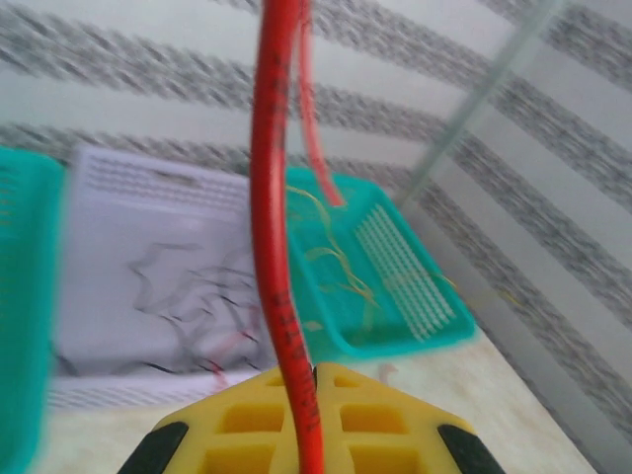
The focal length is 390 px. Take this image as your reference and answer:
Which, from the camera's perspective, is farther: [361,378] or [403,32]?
[403,32]

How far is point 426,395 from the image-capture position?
571mm

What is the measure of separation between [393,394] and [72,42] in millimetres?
508

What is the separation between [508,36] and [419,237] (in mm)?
452

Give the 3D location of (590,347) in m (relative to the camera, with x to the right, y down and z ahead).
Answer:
(0.492, 0.187, 0.673)

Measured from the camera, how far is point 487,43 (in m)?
0.721

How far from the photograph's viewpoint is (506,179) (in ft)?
2.538

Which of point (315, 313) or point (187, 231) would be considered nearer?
point (315, 313)

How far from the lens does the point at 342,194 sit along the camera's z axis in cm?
73.5

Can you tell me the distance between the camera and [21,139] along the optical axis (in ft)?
1.539

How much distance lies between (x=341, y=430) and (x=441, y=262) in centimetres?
89.0

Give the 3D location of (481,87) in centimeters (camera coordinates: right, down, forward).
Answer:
(35.0, -31.1, 78.5)

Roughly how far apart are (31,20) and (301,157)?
0.432m

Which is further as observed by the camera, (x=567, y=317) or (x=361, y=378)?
(x=567, y=317)

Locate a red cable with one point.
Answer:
(273, 197)

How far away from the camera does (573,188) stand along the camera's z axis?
68.1 centimetres

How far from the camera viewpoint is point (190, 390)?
0.386 meters

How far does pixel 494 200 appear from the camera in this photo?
0.796 m
